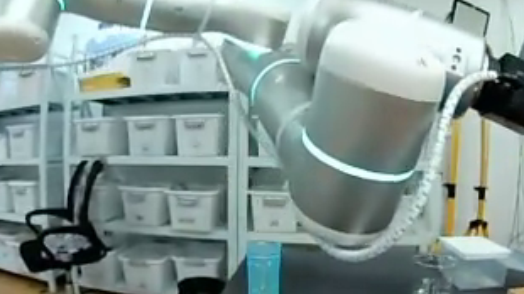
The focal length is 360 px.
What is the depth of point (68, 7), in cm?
45.4
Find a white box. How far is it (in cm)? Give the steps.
Pixel: (200, 132)
Opposite edges: (175, 137), (223, 133)
Size in pixels = sqrt((223 - 175)**2 + (137 - 133)**2) = 48 px
Actual size ~ 27.9 cm
Distance from the camera = focal length * actual size / size in pixels = 360 * 27.9 / 48 = 209.2 cm
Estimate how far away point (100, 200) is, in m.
2.092
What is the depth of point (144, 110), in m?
2.456
